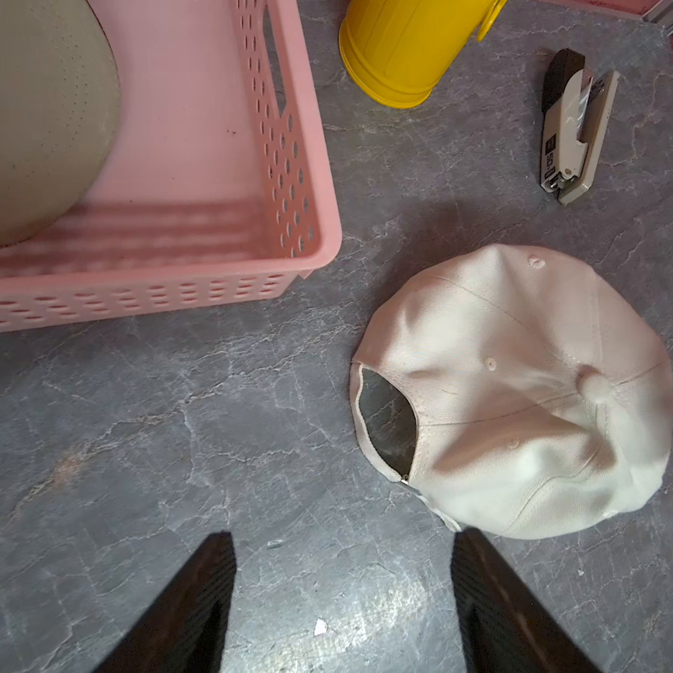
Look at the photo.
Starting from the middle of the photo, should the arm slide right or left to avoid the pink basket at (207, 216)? right
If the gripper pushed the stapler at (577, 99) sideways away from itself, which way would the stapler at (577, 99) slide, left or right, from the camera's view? right
